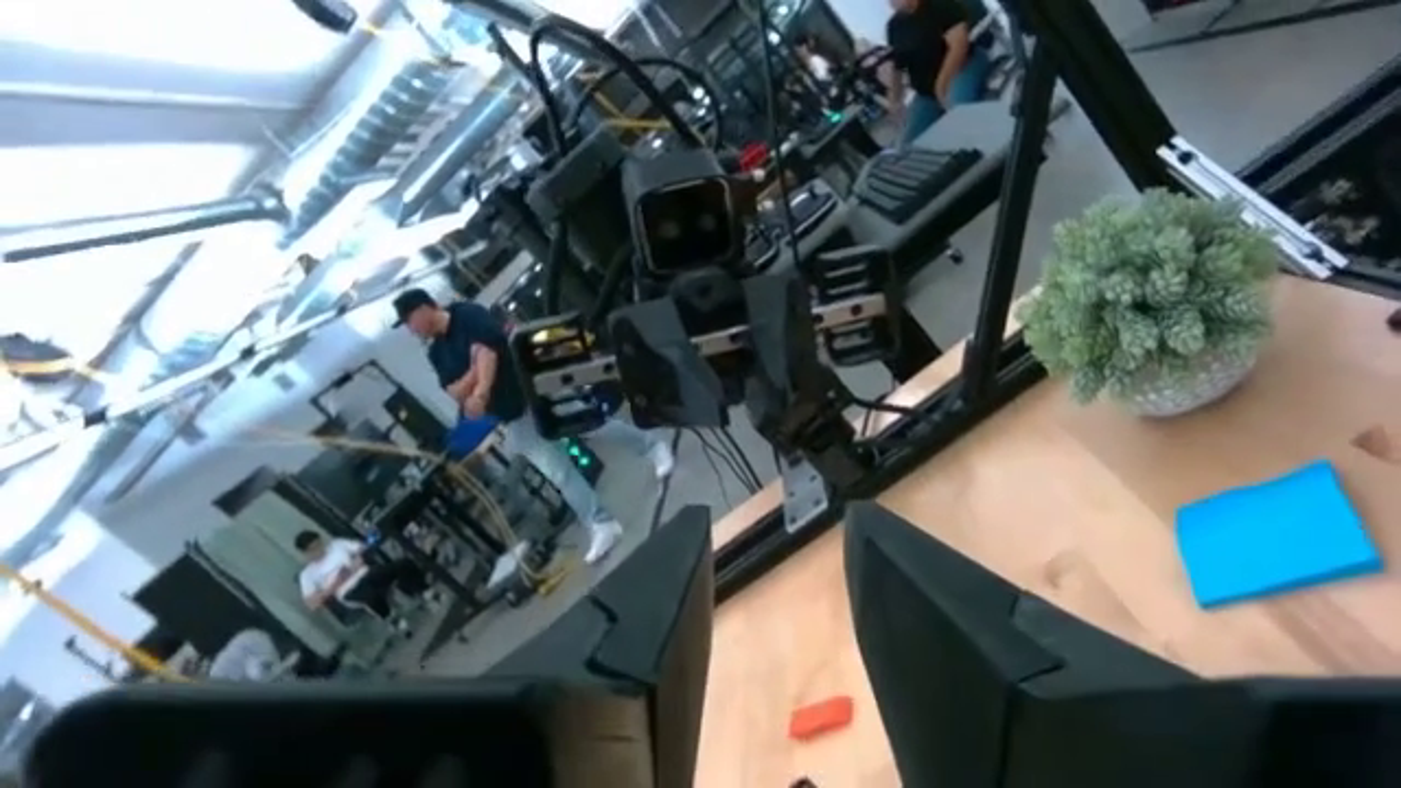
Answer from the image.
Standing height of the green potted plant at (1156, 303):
13.6 centimetres.
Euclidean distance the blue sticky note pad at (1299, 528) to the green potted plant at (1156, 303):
14.0 centimetres.
